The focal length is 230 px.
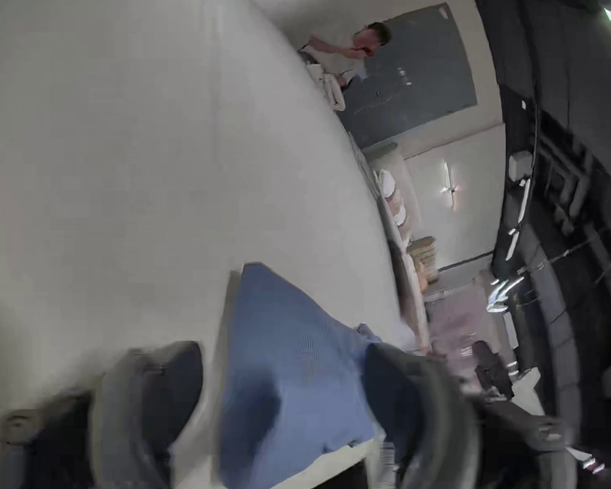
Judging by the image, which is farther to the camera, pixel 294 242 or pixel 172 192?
pixel 294 242

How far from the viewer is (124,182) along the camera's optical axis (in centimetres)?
10.1

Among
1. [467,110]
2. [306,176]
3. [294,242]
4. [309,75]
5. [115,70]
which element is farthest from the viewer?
[467,110]

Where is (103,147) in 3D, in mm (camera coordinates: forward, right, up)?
(91, -113, 55)

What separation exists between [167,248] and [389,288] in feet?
2.634

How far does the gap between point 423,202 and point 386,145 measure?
54.24 inches

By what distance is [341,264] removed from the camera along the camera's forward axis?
387 millimetres

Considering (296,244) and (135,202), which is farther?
(296,244)

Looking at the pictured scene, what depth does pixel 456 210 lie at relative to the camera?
386.8 centimetres

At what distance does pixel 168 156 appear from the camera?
0.440ft

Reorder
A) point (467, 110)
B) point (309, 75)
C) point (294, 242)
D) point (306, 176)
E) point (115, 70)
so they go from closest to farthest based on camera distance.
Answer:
1. point (115, 70)
2. point (294, 242)
3. point (306, 176)
4. point (309, 75)
5. point (467, 110)

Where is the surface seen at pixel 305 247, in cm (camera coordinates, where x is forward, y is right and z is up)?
(28.3, 0.0, -0.4)

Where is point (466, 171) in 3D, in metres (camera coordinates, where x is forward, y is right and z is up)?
(3.186, 2.667, 1.187)

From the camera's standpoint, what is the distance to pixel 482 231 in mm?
4284

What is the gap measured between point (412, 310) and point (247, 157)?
223.1cm

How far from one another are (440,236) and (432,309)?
317.0cm

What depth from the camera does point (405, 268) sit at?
2035 mm

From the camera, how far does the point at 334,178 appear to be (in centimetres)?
53.2

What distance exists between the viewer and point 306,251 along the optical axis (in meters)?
0.285

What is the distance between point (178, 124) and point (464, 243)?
19.156ft

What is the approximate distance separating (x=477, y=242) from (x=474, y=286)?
5.712ft

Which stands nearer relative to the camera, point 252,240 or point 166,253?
point 166,253

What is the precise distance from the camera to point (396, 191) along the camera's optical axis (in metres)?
3.050
